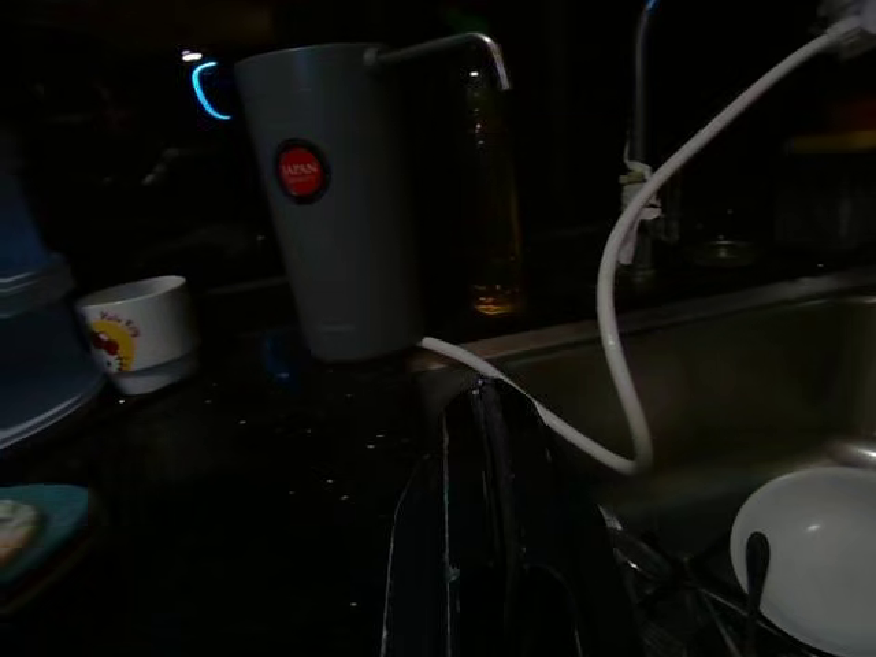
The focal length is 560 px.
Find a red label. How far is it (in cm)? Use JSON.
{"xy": [303, 174], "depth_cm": 40.8}
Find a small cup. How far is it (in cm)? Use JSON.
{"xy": [138, 322], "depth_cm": 43.5}
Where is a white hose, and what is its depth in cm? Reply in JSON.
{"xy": [843, 28], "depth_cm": 41.8}
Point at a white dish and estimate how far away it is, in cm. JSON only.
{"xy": [816, 513], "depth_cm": 47.6}
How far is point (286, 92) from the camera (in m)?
0.39
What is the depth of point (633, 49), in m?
0.50
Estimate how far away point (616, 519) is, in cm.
55.3
